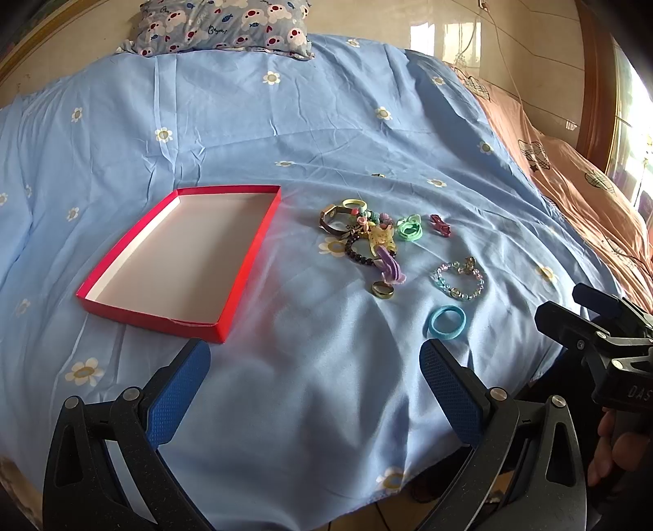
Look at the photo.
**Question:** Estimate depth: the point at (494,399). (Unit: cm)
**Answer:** ~6.0 centimeters

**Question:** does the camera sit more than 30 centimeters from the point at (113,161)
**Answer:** yes

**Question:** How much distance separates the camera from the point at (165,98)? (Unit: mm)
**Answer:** ~450 millimeters

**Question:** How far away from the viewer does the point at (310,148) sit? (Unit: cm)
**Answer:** ~55.7 centimeters

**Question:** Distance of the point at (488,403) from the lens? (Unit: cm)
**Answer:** ~5.8 centimeters

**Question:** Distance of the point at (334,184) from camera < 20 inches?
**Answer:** yes

